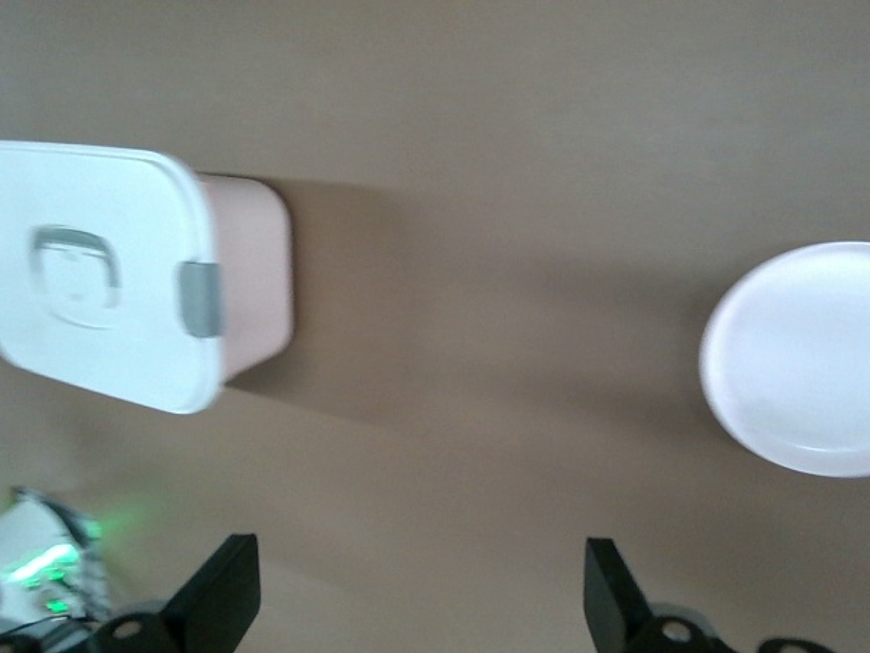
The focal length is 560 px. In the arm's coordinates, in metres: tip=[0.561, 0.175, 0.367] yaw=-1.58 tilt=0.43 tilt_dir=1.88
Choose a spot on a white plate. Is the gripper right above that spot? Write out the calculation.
White plate: pixel (811, 346)
Spot straight below the gripper: (616, 318)
Offset right in the image ≈ 0.153 m
Offset up in the image ≈ -0.012 m
Image right, in the arm's axes = (cos(yaw), sin(yaw)) = (cos(-1.58), sin(-1.58)) = (-0.009, -1.000)
Image up, in the arm's axes = (-sin(yaw), cos(yaw)) = (1.000, -0.009)
Move = offset right × image right + offset up × image up = 0.153 × (-0.009, -1.000) + (-0.012) × (1.000, -0.009) = (-0.013, -0.153) m
Target = tip + move = (0.561, 0.175) + (-0.013, -0.153) = (0.548, 0.022) m
Distance to move = √((-0.013)² + (-0.153)²) = 0.154 m
Lined up (within 0.02 m)? 0.154 ≥ 0.02, so no
